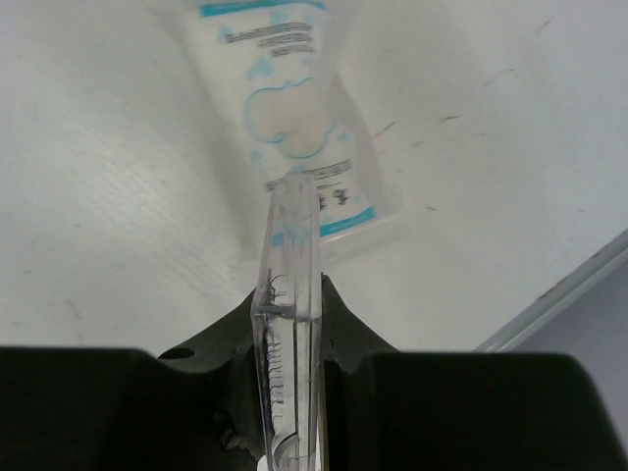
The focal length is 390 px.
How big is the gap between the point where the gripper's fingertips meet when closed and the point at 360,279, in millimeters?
130

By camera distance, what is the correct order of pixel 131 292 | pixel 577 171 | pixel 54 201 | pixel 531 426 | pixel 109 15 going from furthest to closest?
1. pixel 577 171
2. pixel 131 292
3. pixel 54 201
4. pixel 109 15
5. pixel 531 426

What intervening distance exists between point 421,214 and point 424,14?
0.123 meters

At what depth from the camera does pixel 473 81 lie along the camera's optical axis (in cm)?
24.2

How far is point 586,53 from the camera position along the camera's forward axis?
248mm

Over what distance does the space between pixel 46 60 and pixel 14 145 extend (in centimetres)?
5.0

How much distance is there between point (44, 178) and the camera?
0.219 meters

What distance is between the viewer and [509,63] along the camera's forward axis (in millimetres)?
242

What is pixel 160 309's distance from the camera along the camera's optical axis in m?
0.256

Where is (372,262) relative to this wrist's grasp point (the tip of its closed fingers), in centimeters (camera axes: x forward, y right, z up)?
(12.1, 4.7, 0.2)

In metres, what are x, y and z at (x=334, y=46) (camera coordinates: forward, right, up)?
(0.222, 0.011, 0.113)

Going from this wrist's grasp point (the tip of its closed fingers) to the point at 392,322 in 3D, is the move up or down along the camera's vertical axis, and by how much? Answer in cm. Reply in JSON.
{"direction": "down", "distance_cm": 4.4}

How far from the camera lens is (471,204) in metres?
0.269

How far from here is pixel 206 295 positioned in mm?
258

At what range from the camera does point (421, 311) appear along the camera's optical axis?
29.0 cm

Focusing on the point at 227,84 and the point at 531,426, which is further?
the point at 227,84

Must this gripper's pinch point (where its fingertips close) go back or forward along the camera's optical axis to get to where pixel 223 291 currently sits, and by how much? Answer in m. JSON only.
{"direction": "forward", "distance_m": 0.109}

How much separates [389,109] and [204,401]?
0.224 m

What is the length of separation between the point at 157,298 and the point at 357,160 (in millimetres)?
159

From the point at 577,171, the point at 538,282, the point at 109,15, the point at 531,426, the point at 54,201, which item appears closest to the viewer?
the point at 531,426

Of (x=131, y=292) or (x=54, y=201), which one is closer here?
(x=54, y=201)

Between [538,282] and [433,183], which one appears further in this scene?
[538,282]

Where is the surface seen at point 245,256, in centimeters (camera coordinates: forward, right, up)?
(25.4, -4.5, -1.0)

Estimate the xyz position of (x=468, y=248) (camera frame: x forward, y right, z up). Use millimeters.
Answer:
(280, 112, -5)

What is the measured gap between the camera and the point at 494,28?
0.766ft

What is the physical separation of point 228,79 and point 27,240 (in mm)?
154

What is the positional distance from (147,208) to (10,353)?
21.6 cm
